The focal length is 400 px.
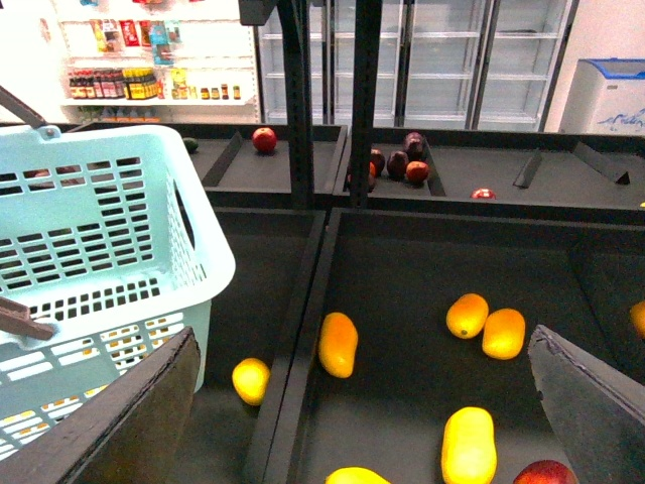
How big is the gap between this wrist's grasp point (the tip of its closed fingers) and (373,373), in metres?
0.569

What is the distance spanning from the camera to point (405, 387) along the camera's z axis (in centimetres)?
61.3

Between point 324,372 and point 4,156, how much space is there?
0.492 m

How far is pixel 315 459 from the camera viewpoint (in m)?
0.517

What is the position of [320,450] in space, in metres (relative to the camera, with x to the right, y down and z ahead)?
(-0.003, 0.269, 0.528)

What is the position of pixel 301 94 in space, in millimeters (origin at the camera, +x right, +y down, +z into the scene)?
(-47, -334, 876)

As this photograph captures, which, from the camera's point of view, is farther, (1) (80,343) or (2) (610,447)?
(1) (80,343)

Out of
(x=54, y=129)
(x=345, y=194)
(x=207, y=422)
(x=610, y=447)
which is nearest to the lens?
(x=610, y=447)

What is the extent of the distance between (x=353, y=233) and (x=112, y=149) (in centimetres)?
64.5

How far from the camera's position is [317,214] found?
0.980m

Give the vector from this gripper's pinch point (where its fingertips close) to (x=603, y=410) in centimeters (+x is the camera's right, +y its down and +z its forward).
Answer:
(4.4, 0.8, -2.7)

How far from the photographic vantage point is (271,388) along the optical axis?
540 millimetres

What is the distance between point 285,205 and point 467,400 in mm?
649

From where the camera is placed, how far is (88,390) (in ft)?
0.971

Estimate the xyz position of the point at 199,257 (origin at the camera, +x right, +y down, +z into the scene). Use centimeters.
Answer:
(-10.3, 0.9, 33.4)

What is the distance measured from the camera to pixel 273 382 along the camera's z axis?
0.549 metres

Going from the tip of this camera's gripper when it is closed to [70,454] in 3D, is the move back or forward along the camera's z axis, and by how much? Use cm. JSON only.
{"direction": "back", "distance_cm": 3.8}

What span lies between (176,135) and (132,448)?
424 mm

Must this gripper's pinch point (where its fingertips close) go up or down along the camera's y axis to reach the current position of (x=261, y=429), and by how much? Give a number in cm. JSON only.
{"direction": "down", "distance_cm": 20.2}

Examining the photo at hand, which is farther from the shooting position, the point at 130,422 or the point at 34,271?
the point at 34,271

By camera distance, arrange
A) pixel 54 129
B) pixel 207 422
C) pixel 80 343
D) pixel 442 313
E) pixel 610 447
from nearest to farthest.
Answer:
1. pixel 610 447
2. pixel 80 343
3. pixel 54 129
4. pixel 207 422
5. pixel 442 313

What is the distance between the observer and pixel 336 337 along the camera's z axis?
63.6cm

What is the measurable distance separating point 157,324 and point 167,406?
8.02 inches

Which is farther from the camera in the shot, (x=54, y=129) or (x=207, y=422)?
(x=207, y=422)

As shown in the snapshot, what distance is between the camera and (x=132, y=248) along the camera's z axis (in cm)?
50.8

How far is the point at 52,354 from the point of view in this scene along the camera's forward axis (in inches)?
10.22

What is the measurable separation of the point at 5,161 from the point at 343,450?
513mm
